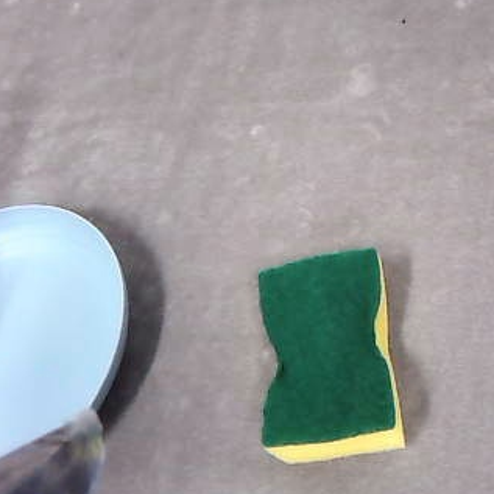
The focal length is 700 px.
1. Tell me the width of the sponge at <329, 354> in the real world. In inches, please.
about 2 inches
2. Before I go further, how long is the sponge at <329, 354>? In inches, please.
about 4 inches
3. What's the depth of the sponge at <329, 354> in this frame? In inches, please.
about 14 inches
